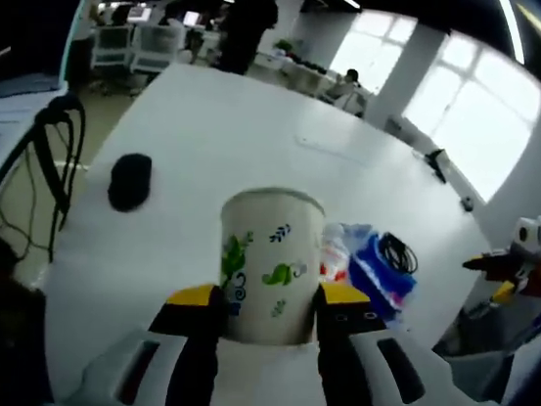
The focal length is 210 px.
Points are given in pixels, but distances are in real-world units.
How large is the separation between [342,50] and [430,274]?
4.734 meters

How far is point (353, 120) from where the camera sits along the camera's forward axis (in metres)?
1.049

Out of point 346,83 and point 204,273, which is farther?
point 346,83

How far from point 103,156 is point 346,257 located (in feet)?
1.320

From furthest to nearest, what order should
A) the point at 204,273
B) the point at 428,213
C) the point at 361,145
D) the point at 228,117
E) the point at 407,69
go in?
1. the point at 407,69
2. the point at 361,145
3. the point at 428,213
4. the point at 228,117
5. the point at 204,273

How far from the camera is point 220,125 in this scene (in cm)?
45.0

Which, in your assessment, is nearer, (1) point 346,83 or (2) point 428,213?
(2) point 428,213

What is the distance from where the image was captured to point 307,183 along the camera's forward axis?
41.8 centimetres

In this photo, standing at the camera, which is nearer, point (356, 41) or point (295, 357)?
point (295, 357)

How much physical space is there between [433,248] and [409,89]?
293.7 centimetres

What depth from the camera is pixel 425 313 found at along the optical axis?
28.3 centimetres

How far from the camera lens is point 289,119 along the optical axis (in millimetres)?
633

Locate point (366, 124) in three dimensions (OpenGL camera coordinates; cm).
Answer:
(59.9, 48.1, -113.2)

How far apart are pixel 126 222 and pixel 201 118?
12.56 inches

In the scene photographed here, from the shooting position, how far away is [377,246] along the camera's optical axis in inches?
11.88

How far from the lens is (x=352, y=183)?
497 mm

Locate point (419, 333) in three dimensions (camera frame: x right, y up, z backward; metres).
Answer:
(0.268, -0.239, -0.248)

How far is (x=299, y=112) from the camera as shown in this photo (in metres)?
0.742

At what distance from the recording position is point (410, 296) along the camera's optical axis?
0.303m

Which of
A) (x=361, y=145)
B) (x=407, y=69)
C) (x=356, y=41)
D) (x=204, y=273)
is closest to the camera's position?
(x=204, y=273)

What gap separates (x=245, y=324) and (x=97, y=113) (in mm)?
2312

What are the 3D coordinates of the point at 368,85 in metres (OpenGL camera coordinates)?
(1.724, 2.031, -2.927)

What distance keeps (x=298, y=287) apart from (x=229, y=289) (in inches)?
1.37
